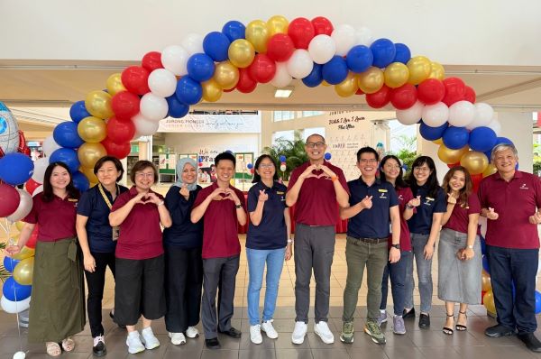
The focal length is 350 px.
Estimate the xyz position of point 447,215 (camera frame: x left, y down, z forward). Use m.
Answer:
(-1.46, 0.29, 2.91)

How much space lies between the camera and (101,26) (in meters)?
3.43

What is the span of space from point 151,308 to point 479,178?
2973 millimetres

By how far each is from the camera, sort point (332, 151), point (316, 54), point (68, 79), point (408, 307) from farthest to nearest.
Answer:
point (332, 151) → point (68, 79) → point (408, 307) → point (316, 54)

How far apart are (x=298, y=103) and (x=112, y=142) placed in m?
3.86

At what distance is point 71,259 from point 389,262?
2447mm

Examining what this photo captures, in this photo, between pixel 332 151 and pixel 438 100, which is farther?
pixel 332 151

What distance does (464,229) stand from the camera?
2.92m

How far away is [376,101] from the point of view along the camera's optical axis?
9.89ft

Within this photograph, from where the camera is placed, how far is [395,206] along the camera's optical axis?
8.92ft

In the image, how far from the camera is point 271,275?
2.77 metres

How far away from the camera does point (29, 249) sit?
114 inches

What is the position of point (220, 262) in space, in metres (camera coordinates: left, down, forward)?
(0.38, 0.63, 2.66)

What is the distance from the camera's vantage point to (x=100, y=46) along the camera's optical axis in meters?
3.44

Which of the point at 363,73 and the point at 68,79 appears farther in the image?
the point at 68,79

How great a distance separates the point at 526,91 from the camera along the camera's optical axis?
5.22 meters

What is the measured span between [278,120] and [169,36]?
1302 cm

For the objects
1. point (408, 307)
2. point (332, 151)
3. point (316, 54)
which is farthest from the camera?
point (332, 151)

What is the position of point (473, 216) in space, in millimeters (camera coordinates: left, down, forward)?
(-1643, 302, 2850)

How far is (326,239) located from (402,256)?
0.71 metres

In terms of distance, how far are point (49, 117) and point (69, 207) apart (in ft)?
29.3

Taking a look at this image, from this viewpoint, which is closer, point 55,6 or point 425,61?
point 425,61

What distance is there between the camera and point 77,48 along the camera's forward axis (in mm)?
3420
